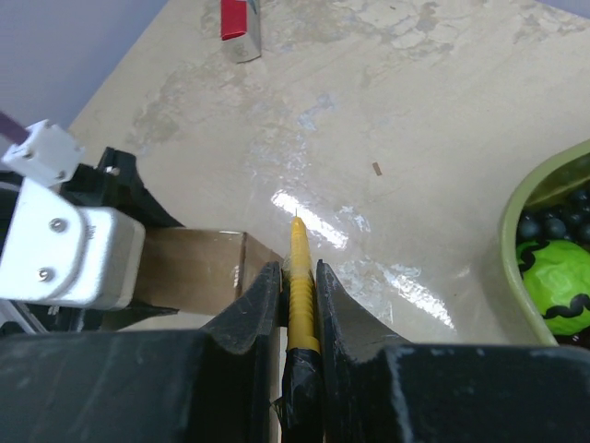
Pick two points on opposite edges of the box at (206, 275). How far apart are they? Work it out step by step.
Actual span ≈ 6.0 cm
Endpoints: (203, 313), (211, 231)
Apparent span = √((211 - 203)² + (313 - 231)²) = 82 px
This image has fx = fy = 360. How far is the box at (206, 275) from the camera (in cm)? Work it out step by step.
Depth = focal length · actual span / apparent span = 360 · 6.0 / 82 = 26.3 cm
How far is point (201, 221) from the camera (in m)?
0.49
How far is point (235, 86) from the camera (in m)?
0.53
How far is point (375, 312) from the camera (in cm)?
40.9
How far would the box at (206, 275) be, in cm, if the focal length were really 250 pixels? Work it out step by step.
Depth = focal length · actual span / apparent span = 250 · 6.0 / 82 = 18.3 cm
